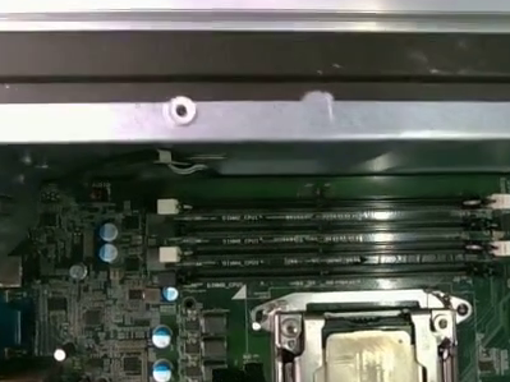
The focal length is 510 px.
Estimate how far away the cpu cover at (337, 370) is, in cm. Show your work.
Physical size ≈ 8.3 cm
Endpoints: (272, 372), (456, 368)
Size in pixels = √((456 - 272)² + (372 - 368)²) = 184 px
Depth = focal length · physical size / size in pixels = 510 · 8.3 / 184 = 23.0 cm
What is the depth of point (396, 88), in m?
0.09
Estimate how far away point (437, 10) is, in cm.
26.9
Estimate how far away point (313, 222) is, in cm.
23.2
